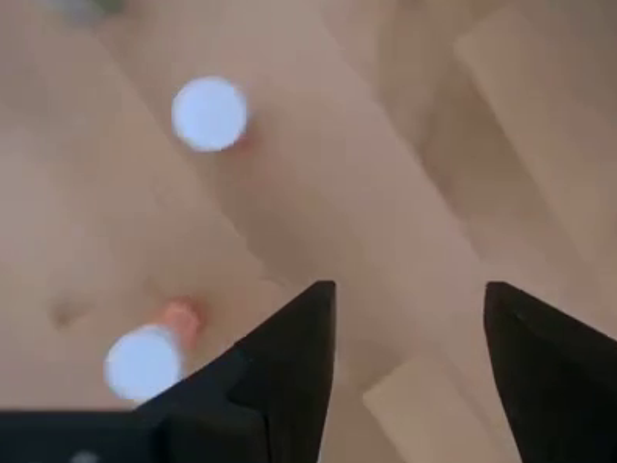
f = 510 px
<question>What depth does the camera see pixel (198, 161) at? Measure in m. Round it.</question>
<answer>I'd estimate 0.25 m.</answer>
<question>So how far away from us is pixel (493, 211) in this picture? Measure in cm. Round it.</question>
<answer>The camera is 25 cm from pixel (493, 211).</answer>
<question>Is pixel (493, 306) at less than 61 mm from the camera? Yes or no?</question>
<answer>No.</answer>
